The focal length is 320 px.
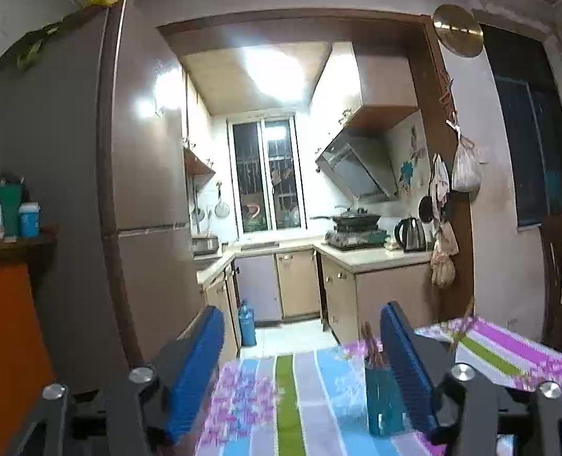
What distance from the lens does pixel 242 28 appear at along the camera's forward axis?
4.678 ft

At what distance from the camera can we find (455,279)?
1536mm

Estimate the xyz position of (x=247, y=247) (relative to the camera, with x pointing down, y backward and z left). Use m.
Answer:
(0.205, -3.326, 0.348)

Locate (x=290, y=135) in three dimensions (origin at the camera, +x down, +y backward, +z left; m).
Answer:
(-1.094, -3.671, -0.109)

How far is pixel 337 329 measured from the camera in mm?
2384

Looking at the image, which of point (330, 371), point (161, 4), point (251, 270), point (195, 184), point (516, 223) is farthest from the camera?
point (195, 184)

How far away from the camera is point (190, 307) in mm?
1126

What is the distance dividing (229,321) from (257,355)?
48.7 cm

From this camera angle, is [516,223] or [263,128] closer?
[516,223]

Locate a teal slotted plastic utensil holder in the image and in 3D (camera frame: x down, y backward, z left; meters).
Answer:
(382,402), at (0.269, -0.423, -0.153)

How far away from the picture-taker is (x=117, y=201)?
710 mm

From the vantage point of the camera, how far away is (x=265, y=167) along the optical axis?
367.6cm

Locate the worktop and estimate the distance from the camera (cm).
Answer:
(301,435), 46.8 cm

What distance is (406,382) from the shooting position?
81 millimetres

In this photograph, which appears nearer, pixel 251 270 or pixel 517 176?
pixel 517 176

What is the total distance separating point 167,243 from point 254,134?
2870mm

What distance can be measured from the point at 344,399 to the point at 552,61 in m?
2.691

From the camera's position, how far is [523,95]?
151.4cm

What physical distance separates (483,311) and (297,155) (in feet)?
9.034
